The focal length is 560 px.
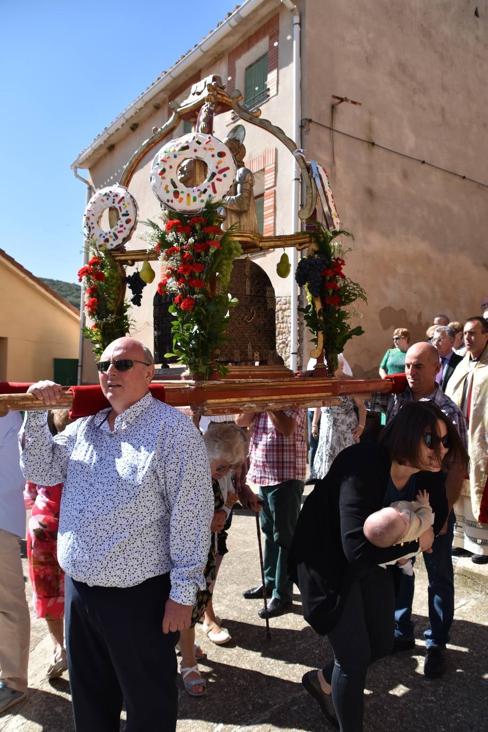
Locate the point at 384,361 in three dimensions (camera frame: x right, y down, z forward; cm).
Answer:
(191, -6, 757)

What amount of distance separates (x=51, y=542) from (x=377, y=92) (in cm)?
1027

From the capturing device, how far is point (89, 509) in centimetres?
201

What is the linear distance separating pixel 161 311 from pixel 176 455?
315 cm

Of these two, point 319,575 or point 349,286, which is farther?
point 349,286

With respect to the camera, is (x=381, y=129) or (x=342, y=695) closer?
(x=342, y=695)

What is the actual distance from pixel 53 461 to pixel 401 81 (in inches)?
443

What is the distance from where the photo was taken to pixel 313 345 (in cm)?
901

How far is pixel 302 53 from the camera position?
938cm

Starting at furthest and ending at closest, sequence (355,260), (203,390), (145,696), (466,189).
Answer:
1. (466,189)
2. (355,260)
3. (203,390)
4. (145,696)

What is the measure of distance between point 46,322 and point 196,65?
27.8 feet

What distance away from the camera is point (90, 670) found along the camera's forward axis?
210 cm

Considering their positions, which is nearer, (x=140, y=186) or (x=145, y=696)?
(x=145, y=696)

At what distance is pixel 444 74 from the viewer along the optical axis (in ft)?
38.5

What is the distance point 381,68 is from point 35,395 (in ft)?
35.5

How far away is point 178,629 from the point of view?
1.98 meters

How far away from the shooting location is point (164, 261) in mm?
3277

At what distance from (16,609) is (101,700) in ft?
3.41

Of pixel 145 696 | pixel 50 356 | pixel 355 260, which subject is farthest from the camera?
pixel 50 356

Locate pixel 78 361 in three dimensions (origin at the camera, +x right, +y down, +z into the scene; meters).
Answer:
(-4.57, -0.13, 15.34)

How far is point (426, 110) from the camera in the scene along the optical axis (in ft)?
37.2

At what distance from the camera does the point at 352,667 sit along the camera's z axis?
7.43 ft

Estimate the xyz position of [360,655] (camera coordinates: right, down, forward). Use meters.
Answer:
(0.48, 1.18, 2.27)
